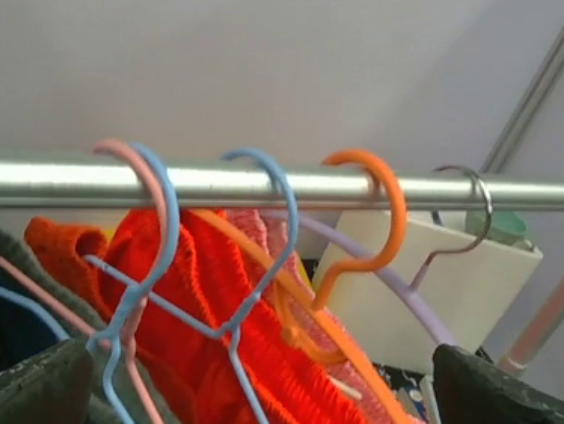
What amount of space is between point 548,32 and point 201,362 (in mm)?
956

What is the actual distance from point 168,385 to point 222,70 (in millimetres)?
599

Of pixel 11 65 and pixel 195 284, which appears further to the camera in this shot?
pixel 11 65

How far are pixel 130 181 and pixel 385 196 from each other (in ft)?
0.39

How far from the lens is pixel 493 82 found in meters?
1.10

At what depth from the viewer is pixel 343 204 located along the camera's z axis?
0.27 meters

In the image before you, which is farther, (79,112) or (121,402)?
(79,112)

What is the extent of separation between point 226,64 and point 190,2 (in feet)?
0.34

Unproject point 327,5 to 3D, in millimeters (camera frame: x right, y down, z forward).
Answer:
(66, -298, 888)

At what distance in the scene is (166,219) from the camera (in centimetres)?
21.9

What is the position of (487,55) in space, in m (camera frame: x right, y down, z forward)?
(0.356, -0.269, 1.053)

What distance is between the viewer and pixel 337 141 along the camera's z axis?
3.435 ft

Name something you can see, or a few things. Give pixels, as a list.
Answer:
- orange hanger (397,215)

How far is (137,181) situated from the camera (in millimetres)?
221

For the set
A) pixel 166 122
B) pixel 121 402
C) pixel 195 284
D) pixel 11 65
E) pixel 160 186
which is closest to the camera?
pixel 160 186

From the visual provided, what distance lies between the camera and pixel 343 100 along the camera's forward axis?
1.00 meters

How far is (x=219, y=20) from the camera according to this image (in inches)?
33.12

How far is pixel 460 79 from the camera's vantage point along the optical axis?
1063 mm
